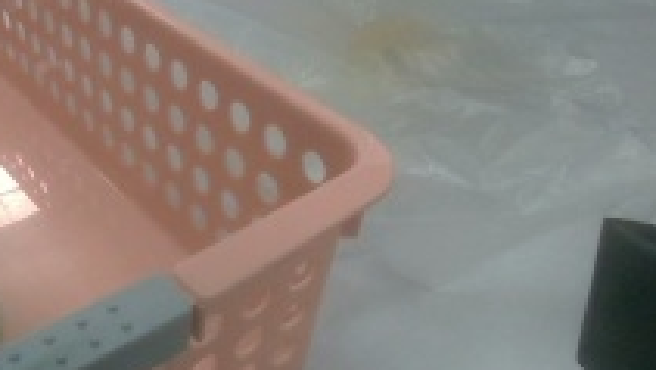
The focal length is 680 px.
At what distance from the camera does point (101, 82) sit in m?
0.247

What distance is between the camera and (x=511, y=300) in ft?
0.825

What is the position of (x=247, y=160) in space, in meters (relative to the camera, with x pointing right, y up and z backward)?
(-0.024, 0.007, -0.197)

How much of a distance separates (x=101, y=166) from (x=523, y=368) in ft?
0.573

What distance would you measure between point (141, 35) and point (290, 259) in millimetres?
117

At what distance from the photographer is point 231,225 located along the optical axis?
8.43 inches

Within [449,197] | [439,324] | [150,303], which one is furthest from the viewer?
[449,197]

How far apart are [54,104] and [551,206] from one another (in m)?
0.215

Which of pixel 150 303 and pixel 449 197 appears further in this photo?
pixel 449 197

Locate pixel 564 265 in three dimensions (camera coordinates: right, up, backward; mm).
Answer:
(86, -31, -269)

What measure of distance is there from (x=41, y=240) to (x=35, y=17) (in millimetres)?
100

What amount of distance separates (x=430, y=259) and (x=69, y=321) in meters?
0.173

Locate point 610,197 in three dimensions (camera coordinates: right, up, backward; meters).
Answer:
(0.115, -0.006, -0.302)

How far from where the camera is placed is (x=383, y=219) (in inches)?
10.78

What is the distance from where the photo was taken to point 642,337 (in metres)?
0.088

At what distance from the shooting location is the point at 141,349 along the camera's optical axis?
111 millimetres

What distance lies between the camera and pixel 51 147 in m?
0.280

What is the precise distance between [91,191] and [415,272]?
0.130 m

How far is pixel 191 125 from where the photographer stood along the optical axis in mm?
213

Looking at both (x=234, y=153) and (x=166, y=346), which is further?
(x=234, y=153)

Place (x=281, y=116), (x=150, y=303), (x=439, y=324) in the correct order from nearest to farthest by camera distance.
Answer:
1. (x=150, y=303)
2. (x=281, y=116)
3. (x=439, y=324)

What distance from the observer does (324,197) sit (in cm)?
14.8

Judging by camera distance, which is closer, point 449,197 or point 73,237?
point 73,237
